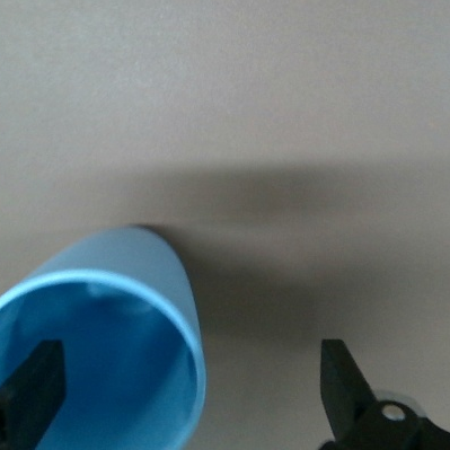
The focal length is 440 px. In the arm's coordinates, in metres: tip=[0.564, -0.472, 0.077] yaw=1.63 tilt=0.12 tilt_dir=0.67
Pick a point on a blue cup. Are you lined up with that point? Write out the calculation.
Blue cup: at (100, 350)
Where the gripper would land: (193, 349)
Offset right in the picture ≈ -0.044 m
Offset up in the picture ≈ -0.022 m
Picture right, in the arm's axes = (cos(yaw), sin(yaw)) = (cos(1.63), sin(1.63)) = (-0.059, 0.998)
Picture up, in the arm's axes = (-sin(yaw), cos(yaw)) = (-0.998, -0.059)
Move = offset right * picture right + offset up * picture up = -0.044 * (-0.059, 0.998) + (-0.022) * (-0.998, -0.059) = (0.025, -0.043) m
Target = tip + move = (0.564, -0.472) + (0.025, -0.043) = (0.589, -0.515) m
Length of the move = sqrt(0.025^2 + (-0.043)^2) = 0.050 m
Lined up (within 0.02 m)? 0.050 >= 0.02, so no
